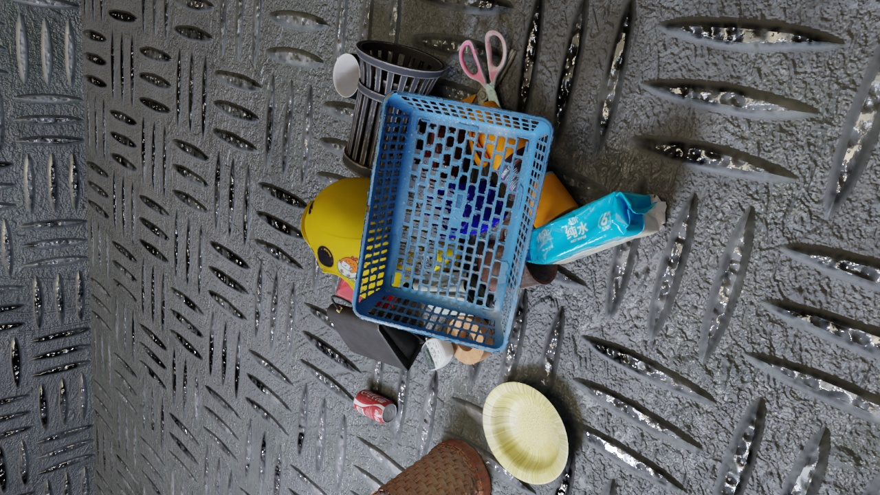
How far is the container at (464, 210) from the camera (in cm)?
111.4
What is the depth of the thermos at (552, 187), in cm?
103.3
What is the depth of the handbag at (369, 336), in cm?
129.9
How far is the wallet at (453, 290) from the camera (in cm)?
117.6
